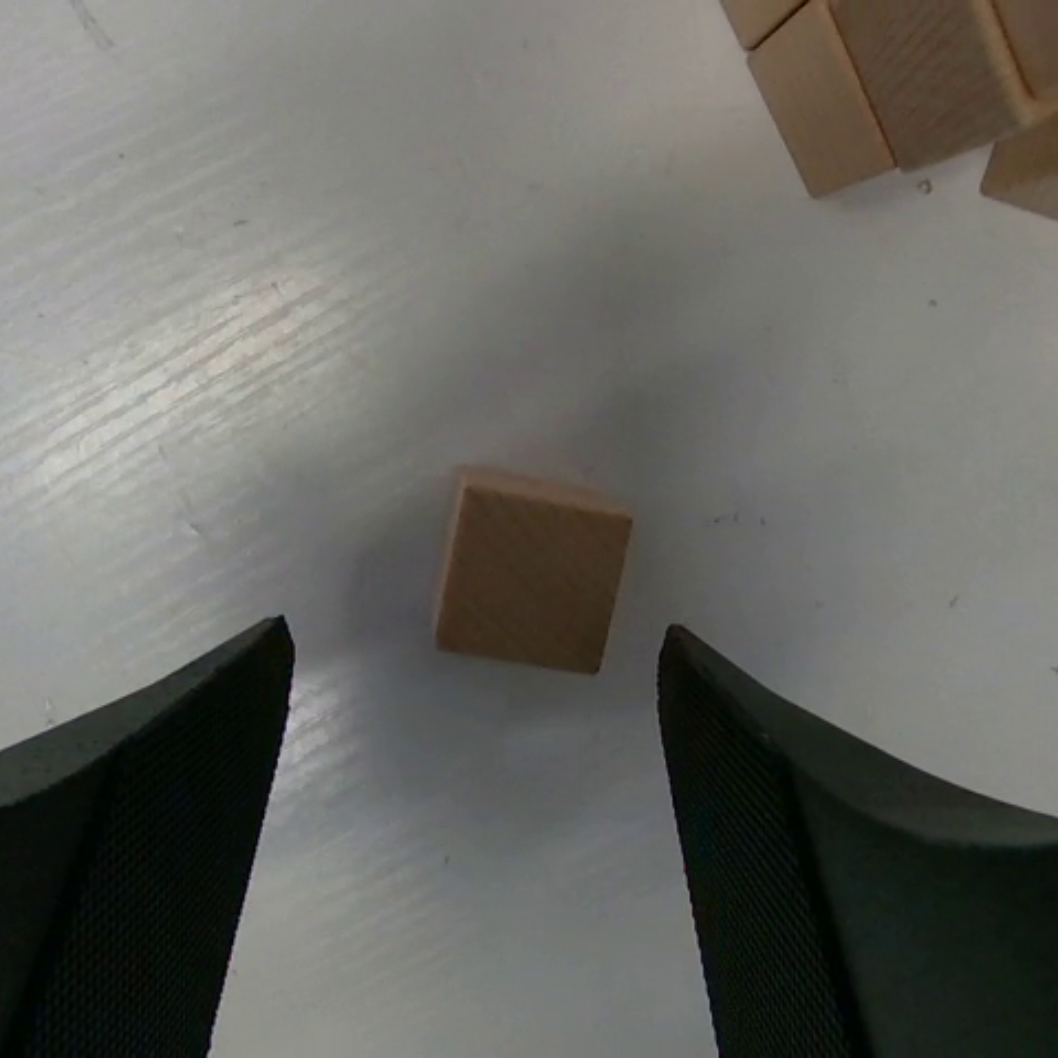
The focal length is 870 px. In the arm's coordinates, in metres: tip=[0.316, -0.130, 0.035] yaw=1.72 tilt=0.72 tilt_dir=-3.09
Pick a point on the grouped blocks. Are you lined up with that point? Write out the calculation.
Grouped blocks: at (904, 76)
Where the gripper would land if lowered vertically: (469, 633)
Error right in the picture ≈ 0.063 m
Error up in the picture ≈ 0.089 m
Picture right, in the arm's axes = (cos(yaw), sin(yaw)) = (cos(1.72), sin(1.72)) = (-0.149, 0.989)
Picture up, in the arm's axes = (-sin(yaw), cos(yaw)) = (-0.989, -0.149)
Move = error right * picture right + error up * picture up = 0.063 * (-0.149, 0.989) + 0.089 * (-0.989, -0.149) = (-0.097, 0.049) m
New position = tip + move = (0.316, -0.130) + (-0.097, 0.049) = (0.219, -0.081) m
Distance to move = sqrt((-0.097)^2 + 0.049^2) = 0.109 m
Lined up (within 0.02 m)? 0.109 >= 0.02, so no
